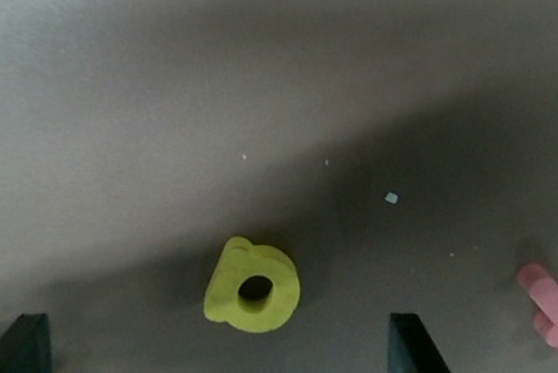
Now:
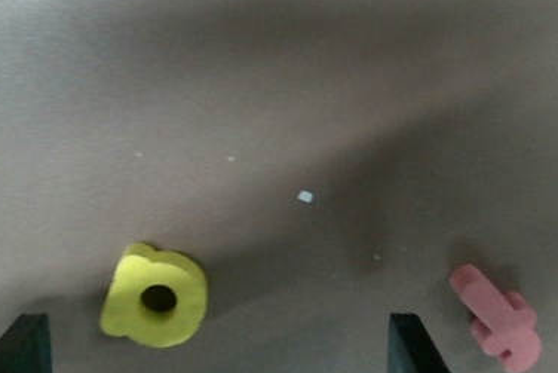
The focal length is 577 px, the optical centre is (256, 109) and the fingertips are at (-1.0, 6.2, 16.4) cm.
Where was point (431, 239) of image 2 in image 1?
[499, 239]
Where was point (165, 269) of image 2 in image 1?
[264, 262]
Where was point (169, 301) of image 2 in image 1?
[265, 291]
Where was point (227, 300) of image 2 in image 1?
[316, 291]
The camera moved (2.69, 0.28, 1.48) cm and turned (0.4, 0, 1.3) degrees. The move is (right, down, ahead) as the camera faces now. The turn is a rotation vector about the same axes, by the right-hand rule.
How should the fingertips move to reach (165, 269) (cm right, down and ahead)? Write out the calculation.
Same point in image 1: (264, 262)
Lens distortion: small
Corrected for the turn = (264, 262) rotated by (-0.4, 0, -1.3) degrees = (268, 266)
Disparity in x = 268 - 165 = 103 px
Pixels from centre = 268 - 256 = 12 px
Depth = (focal length * move right - pixels from centre * move ahead) / disparity = (577 * 2.69 - 12 * 1.48) / 103 = (1552.13 - 17.76) / 103 = 1534.37 / 103 = 14.9 cm
Right of the camera = (x - centre x) * depth / focal length = (165 - 256) * 14.9 / 577 = -2.3 cm
Down from the camera = (y - centre y) * depth / focal length = (269 - 109) * 14.9 / 577 = 4.1 cm
From the fingertips = (right, down, depth) - fingertips = (-2.3, 4.1, 14.9) - (-1.0, 6.2, 16.4) = (-1.3, -2.1, -1.5) cm
Would closing now pinch that exact spot? no
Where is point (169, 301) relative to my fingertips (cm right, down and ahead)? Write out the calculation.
Same point in image 1: (265, 291)
Lens distortion: small
Corrected for the turn = (265, 291) rotated by (-0.4, 0, -1.3) degrees = (269, 295)
Disparity in x = 269 - 169 = 100 px
Pixels from centre = 269 - 256 = 13 px
Depth = (focal length * move right - pixels from centre * move ahead) / disparity = (577 * 2.69 - 13 * 1.48) / 100 = (1552.13 - 19.24) / 100 = 1532.89 / 100 = 15.3 cm
Right of the camera = (x - centre x) * depth / focal length = (169 - 256) * 15.3 / 577 = -2.3 cm
Down from the camera = (y - centre y) * depth / focal length = (301 - 109) * 15.3 / 577 = 5.1 cm
From the fingertips = (right, down, depth) - fingertips = (-2.3, 5.1, 15.3) - (-1.0, 6.2, 16.4) = (-1.3, -1.1, -1.1) cm
Would closing now pinch that exact spot? maybe
